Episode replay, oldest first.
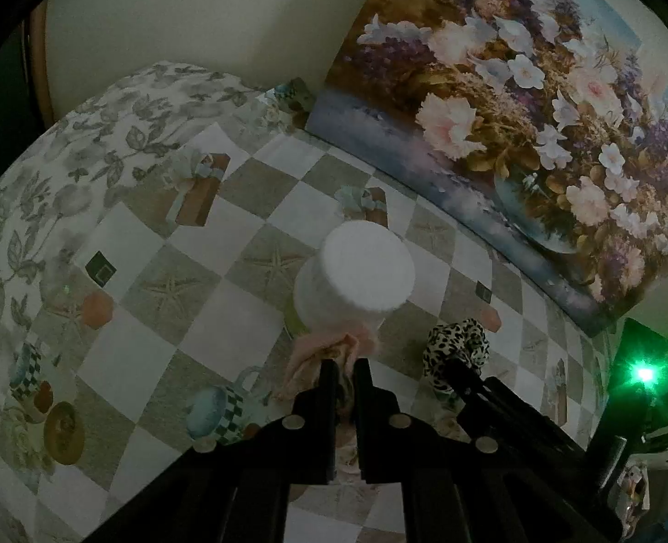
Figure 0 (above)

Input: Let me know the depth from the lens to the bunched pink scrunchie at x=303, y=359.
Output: 13.8 cm
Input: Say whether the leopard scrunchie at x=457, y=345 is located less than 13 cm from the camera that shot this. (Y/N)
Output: N
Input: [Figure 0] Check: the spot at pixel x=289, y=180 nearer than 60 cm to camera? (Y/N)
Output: Y
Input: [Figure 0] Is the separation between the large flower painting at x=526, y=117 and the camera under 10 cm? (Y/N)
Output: N
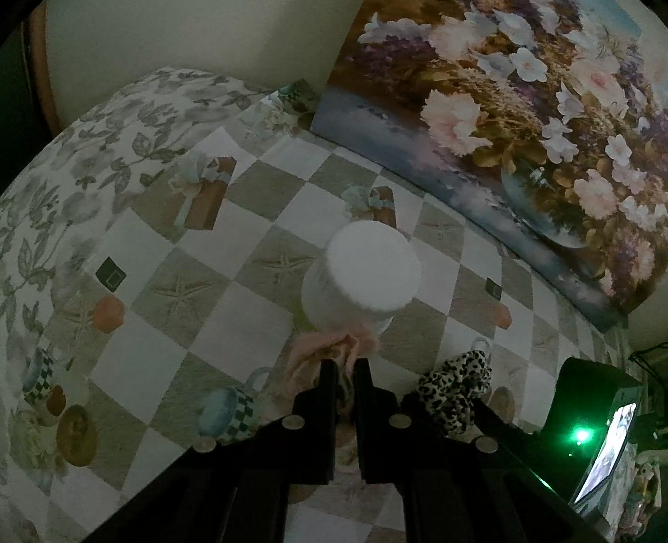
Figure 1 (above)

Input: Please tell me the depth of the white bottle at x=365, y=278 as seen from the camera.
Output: 13.1 cm
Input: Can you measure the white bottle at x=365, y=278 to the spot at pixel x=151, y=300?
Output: 17.4 cm
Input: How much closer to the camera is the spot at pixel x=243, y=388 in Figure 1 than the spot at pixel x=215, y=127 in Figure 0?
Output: 7.7 cm
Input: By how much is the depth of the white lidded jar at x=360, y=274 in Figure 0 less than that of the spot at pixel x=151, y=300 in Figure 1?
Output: 6.0 cm
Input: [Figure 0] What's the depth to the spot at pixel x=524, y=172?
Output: 26.8 cm
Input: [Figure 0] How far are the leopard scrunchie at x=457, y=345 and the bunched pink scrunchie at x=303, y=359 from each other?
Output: 12.4 cm
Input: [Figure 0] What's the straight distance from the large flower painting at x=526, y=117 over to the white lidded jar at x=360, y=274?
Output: 28.6 cm
